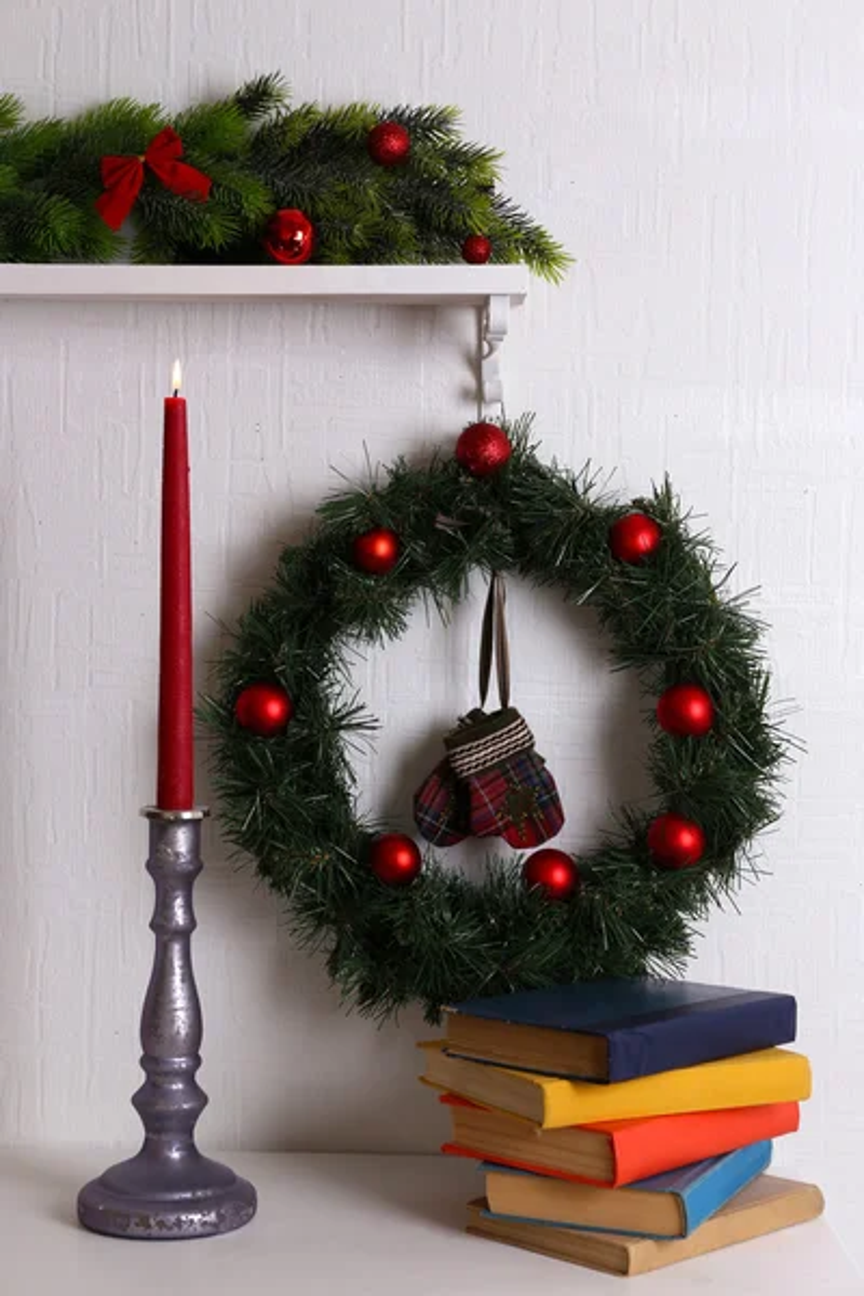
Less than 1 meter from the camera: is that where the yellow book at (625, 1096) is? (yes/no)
No
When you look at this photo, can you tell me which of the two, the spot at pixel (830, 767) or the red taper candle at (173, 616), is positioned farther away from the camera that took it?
The spot at pixel (830, 767)
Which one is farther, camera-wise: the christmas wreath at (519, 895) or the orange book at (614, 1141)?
The christmas wreath
